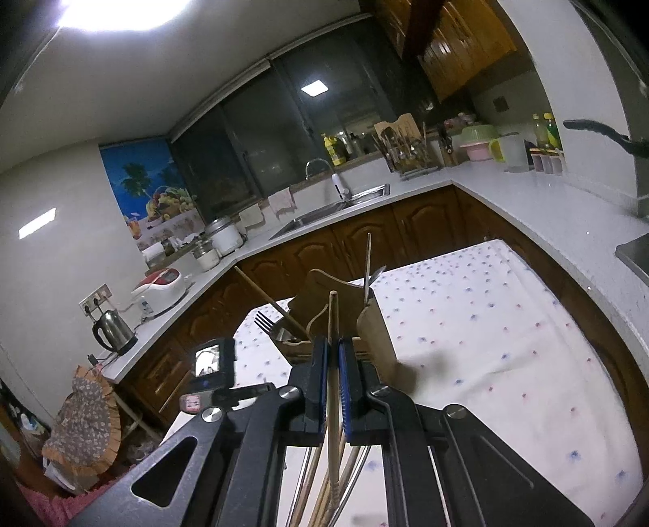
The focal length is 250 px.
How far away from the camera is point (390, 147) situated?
1.41 meters

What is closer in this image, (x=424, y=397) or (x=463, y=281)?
(x=424, y=397)

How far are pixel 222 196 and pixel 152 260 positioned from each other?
991mm

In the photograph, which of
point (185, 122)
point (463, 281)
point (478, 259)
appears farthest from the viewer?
point (185, 122)

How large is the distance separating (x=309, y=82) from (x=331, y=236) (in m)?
1.39

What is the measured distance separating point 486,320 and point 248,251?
5.018 feet

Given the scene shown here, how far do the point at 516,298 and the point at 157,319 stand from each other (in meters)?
1.55

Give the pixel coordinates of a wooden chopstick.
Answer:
(334, 324)

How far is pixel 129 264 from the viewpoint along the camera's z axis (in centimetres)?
133.3

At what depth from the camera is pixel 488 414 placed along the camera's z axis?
8.69 inches

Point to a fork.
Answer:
(266,322)

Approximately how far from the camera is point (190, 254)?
1.84m

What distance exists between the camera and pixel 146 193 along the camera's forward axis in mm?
1663

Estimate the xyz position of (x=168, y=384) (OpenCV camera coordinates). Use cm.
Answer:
(-77.1, 50.7, 93.2)

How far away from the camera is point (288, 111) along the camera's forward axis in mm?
1736

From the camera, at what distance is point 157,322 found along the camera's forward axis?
1.08 metres

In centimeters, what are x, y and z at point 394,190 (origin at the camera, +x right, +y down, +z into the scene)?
(37.2, -50.7, 134.5)

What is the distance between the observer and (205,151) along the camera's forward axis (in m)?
2.02
